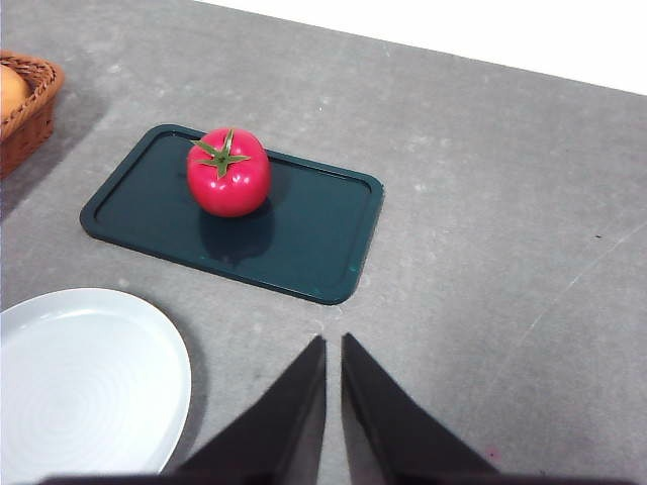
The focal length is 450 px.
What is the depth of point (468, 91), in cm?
61.5
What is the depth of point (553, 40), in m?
0.623
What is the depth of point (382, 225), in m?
0.463
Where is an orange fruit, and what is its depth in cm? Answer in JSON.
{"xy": [14, 88], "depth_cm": 45.9}
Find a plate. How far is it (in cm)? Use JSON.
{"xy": [97, 369], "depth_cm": 35.0}
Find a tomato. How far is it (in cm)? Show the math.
Pixel: (227, 164)
Opposite edges: (228, 128), (228, 216)
Size in pixels = 216 - 128 = 88 px
True size ≈ 8.0 cm
Depth = focal length · true size / size in pixels = 450 · 8.0 / 88 = 40.9 cm
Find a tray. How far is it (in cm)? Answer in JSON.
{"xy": [301, 247], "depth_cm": 43.3}
